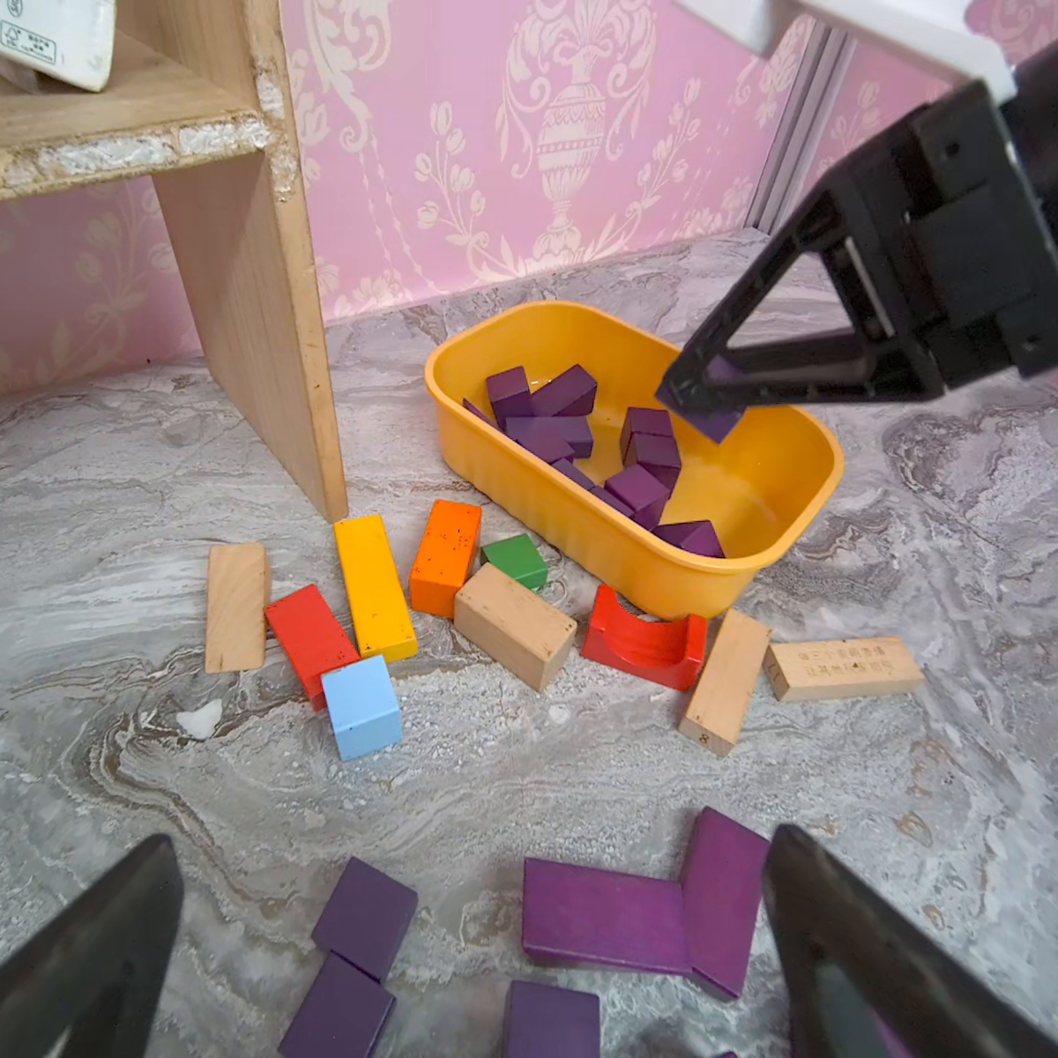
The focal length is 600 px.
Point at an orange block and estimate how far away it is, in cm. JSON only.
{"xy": [443, 567], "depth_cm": 32.4}
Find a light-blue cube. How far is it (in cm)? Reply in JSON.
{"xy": [361, 696], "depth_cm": 27.1}
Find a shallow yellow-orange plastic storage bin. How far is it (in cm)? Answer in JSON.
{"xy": [755, 482], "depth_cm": 40.7}
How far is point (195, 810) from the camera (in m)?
0.26
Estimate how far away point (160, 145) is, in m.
0.21
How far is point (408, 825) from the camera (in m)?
0.26
